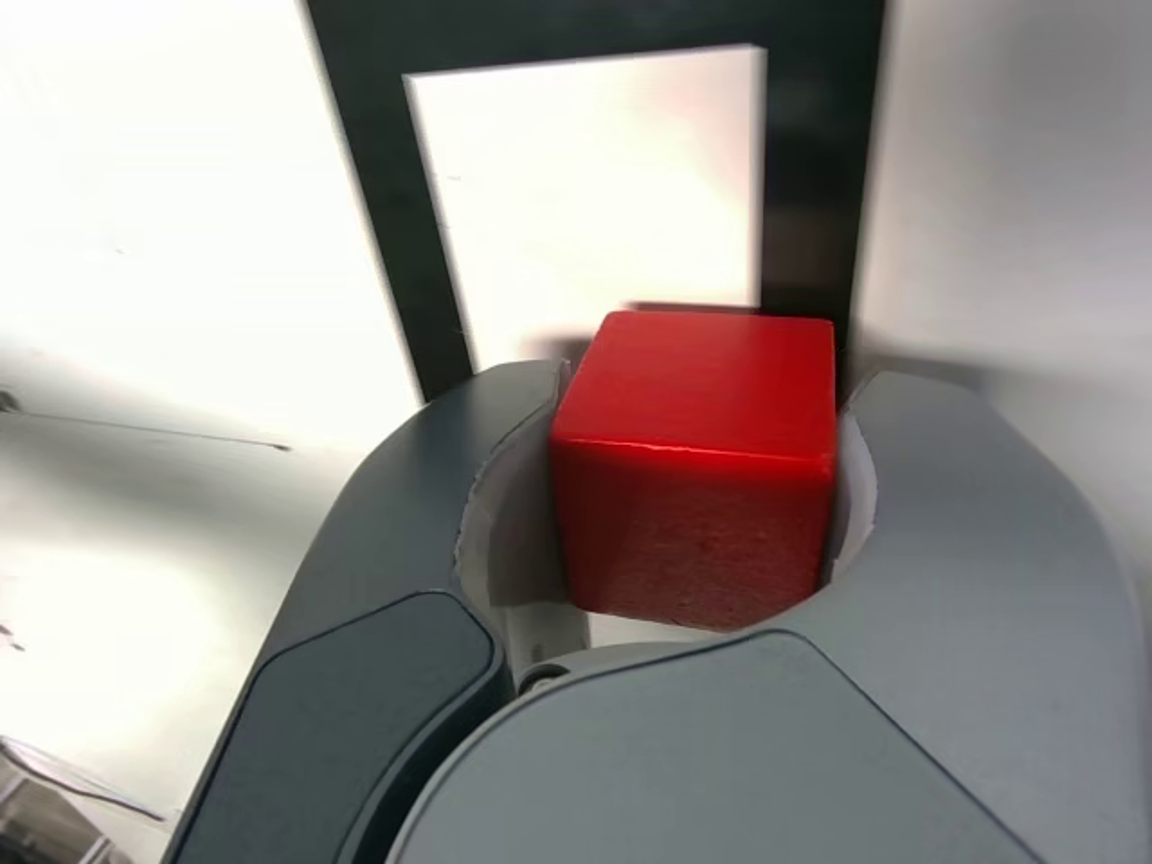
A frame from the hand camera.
Q1. Tell me the width of the red cube in the real world. Use cm. A rough figure will do.
A1. 4 cm.

